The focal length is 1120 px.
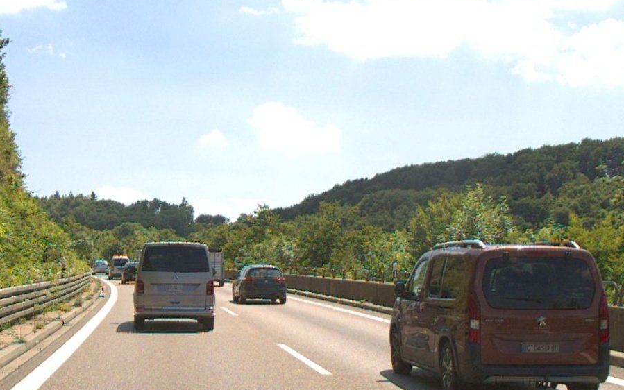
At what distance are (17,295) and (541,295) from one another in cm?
1332

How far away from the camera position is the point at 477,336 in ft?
41.1

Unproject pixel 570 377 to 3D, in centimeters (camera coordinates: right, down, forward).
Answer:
(278, 188, 1234)

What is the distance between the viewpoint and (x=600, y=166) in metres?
53.4

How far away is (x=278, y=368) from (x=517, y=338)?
16.3 ft

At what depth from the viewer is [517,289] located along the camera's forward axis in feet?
40.9

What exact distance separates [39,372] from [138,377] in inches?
56.9

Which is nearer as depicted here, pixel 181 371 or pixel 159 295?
pixel 181 371

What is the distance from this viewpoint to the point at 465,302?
13065 mm

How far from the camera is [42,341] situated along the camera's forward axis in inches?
812

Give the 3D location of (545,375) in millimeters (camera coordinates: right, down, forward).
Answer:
(2506, 1867, 12317)

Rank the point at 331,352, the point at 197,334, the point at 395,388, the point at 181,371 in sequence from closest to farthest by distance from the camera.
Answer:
the point at 395,388
the point at 181,371
the point at 331,352
the point at 197,334

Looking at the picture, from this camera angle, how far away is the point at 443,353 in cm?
1367

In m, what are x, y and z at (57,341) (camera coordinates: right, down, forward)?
(-4.78, 2.63, 20.69)

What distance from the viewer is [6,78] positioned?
7543 cm

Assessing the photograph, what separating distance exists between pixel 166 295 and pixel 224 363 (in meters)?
7.70

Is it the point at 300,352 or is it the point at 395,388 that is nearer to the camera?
the point at 395,388

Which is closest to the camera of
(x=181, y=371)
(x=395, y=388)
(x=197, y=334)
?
(x=395, y=388)

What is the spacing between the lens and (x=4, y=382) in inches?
543

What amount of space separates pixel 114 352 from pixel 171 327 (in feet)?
25.5

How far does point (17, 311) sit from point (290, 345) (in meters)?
6.14

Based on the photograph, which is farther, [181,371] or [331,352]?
[331,352]

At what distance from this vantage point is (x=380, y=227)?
73100 millimetres
